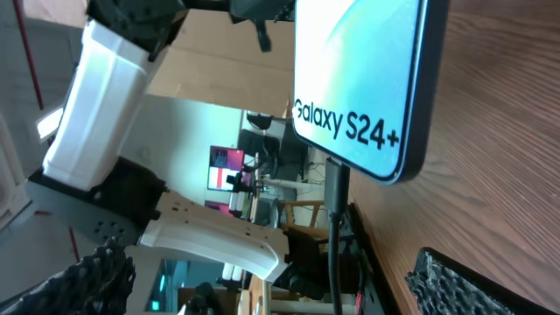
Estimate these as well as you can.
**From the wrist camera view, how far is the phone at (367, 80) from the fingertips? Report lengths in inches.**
2.5 inches.

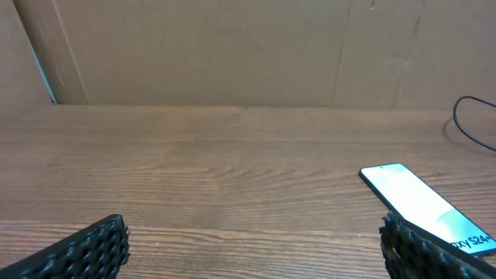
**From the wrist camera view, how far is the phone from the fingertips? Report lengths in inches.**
12.9 inches.

